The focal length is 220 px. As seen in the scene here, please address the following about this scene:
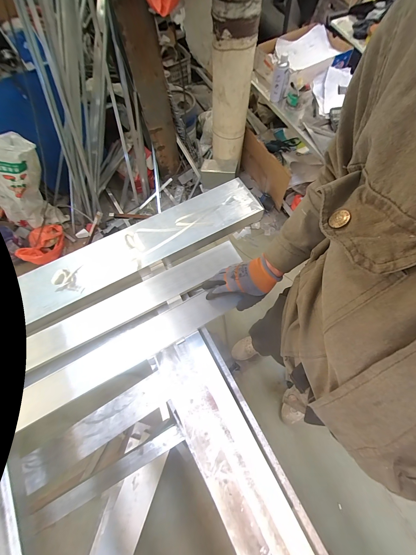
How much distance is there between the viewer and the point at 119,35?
3.143 feet

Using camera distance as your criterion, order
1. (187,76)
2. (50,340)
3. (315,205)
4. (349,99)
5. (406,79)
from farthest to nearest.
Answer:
(187,76) > (50,340) > (315,205) > (349,99) > (406,79)

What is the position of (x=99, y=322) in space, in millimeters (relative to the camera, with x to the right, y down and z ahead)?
(-278, 116, 575)

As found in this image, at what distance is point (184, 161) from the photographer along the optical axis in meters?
1.662

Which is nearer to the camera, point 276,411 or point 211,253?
point 211,253

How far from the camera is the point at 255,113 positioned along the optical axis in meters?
1.807

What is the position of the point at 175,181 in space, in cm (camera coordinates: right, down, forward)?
(-25.3, -73.7, 171.8)

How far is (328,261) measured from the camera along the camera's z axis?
231mm

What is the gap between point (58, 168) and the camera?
149.3 cm

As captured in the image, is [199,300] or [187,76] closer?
[199,300]

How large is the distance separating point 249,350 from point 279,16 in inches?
105.69

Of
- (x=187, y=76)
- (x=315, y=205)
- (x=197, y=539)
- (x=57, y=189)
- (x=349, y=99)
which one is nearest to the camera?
(x=349, y=99)

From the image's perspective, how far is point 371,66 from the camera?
20.5 cm

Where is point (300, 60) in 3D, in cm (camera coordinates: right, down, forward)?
(50.5, -118.7, 122.3)

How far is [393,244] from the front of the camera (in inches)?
6.21

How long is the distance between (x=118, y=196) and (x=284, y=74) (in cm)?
127.8

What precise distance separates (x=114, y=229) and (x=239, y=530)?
1564mm

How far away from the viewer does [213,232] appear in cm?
66.3

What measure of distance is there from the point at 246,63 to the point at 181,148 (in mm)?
658

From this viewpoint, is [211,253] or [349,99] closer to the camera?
[349,99]

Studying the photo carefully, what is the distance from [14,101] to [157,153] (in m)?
0.740

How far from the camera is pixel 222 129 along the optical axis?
128.6cm

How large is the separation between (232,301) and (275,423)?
0.964 meters
